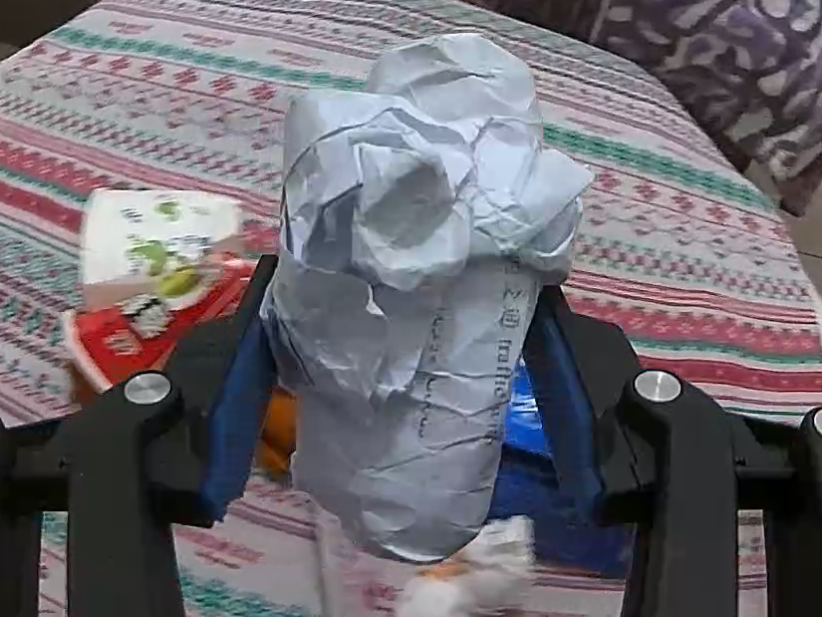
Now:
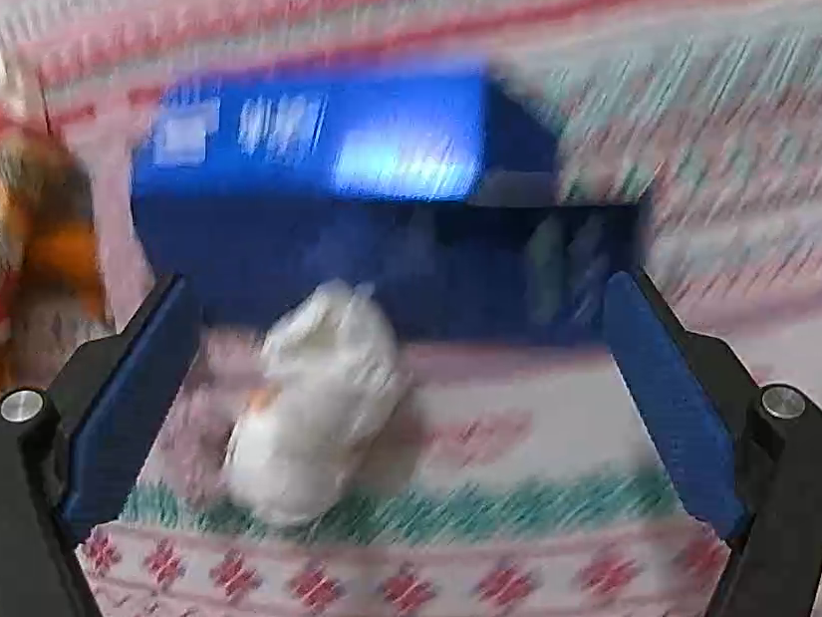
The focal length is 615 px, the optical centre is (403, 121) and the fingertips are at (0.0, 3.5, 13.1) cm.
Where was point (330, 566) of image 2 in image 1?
out of view
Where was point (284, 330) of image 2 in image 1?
[489, 536]
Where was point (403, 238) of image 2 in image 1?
[541, 484]
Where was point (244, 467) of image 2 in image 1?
[420, 612]
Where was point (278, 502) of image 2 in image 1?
out of view
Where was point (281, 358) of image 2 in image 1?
[485, 552]
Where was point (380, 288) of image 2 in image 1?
[535, 520]
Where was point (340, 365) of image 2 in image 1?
[520, 564]
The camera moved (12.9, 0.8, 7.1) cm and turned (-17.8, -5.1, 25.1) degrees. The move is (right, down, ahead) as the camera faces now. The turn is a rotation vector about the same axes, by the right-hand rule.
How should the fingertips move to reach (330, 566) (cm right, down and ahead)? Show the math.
In image 1: out of view, so can't triangulate
Depth by eye: about 14.6 cm
Right of the camera: about -2.2 cm
Down from the camera: about 13.2 cm
Offset = (right, down, depth) - fingertips = (-2.2, 13.2, 14.6) - (0.0, 3.5, 13.1) = (-2.2, 9.7, 1.5) cm
Between the fingers? no
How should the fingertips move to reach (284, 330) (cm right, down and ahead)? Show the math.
In image 1: (489, 536)
Lens distortion: too large to triangulate
Depth by eye: about 14.5 cm
Right of the camera: about -3.0 cm
Down from the camera: about 5.2 cm
Offset = (right, down, depth) - fingertips = (-3.0, 5.2, 14.5) - (0.0, 3.5, 13.1) = (-3.0, 1.7, 1.4) cm
Between the fingers? no
